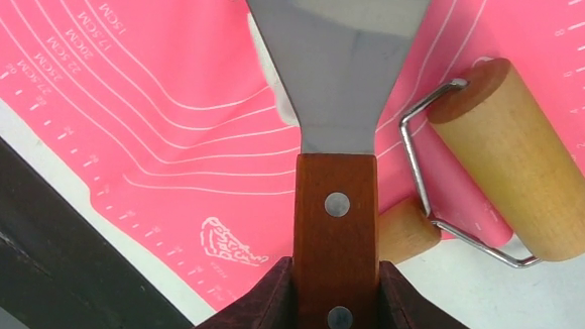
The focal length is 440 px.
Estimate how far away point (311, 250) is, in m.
0.115
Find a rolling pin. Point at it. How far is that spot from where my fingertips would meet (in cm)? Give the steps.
Where the fingertips would meet: at (334, 268), depth ~ 14.9 cm
Rolling pin: at (490, 124), depth ~ 17.2 cm
Ahead = object depth - fingertip depth = 17.2 - 14.9 = 2.3 cm
Right of the fingertips ~ 6.1 cm
Down from the fingertips ~ -5.4 cm
Total distance = sqrt(ahead**2 + right**2 + down**2) = sqrt(2.3**2 + 6.1**2 + (-5.4)**2) = 8.5 cm
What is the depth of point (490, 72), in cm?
17.6
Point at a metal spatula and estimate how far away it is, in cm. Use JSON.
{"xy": [339, 19], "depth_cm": 11.7}
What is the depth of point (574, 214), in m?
0.194
